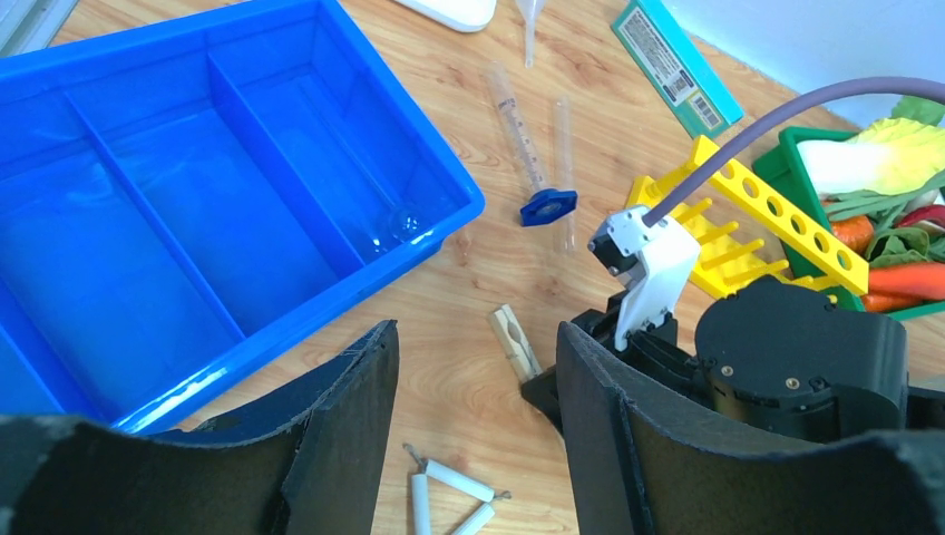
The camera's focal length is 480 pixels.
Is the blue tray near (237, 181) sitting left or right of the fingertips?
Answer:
The blue tray near (237, 181) is positioned to the gripper's left.
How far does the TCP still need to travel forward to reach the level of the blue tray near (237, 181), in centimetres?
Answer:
Ignoring sideways offset, the blue tray near (237, 181) is ahead of the fingertips along the gripper's pointing direction by 19.2 centimetres.
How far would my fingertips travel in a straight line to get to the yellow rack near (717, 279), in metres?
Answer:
The yellow rack near (717, 279) sits 0.432 metres from the gripper's fingertips.
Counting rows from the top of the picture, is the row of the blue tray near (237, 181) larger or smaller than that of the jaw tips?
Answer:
The row number is smaller for the blue tray near (237, 181).
